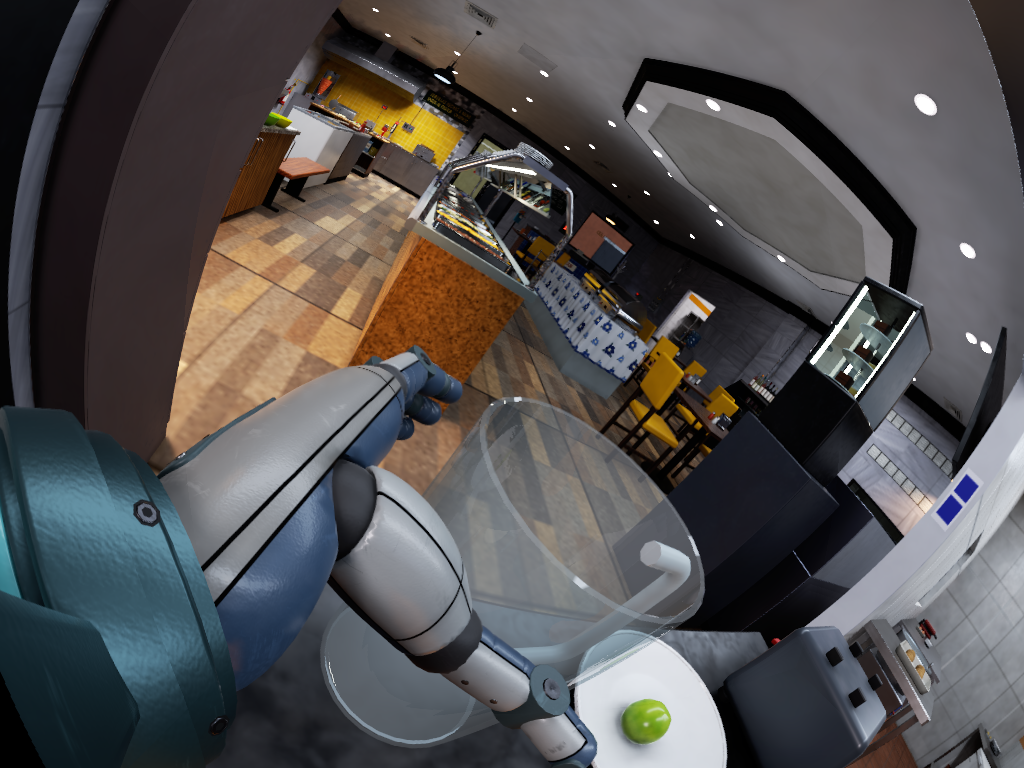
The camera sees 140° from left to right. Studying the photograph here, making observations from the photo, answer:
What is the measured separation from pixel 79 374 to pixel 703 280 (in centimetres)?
1046.9

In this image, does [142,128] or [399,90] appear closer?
[142,128]

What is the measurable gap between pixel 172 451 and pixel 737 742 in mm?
1585

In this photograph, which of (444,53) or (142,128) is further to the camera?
(444,53)

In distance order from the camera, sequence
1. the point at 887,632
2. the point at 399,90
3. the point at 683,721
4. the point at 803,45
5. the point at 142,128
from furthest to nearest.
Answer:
the point at 399,90, the point at 803,45, the point at 887,632, the point at 142,128, the point at 683,721

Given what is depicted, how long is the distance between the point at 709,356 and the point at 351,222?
7.104 m

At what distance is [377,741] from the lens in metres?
0.180

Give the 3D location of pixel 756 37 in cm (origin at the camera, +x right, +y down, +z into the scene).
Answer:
(146.3, -207.3, 159.6)

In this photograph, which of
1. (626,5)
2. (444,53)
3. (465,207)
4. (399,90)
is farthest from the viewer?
(399,90)

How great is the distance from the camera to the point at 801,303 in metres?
5.955

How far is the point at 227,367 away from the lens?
152.3cm

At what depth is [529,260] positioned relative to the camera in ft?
24.535

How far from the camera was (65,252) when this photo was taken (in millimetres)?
369

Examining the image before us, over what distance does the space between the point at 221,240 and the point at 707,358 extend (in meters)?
8.377

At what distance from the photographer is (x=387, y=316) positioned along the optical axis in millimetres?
1945

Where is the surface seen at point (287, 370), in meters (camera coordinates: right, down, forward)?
(-1.057, -0.064, 1.785)

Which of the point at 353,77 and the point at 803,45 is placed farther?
the point at 353,77

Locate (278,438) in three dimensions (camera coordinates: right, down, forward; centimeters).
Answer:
(-4.3, 1.0, 6.9)

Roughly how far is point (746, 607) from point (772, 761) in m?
2.122

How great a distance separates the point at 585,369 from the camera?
15.008 ft

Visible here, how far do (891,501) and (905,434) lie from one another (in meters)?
0.962

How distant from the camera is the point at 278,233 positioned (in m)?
2.903

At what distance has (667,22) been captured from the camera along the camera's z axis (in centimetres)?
204.9
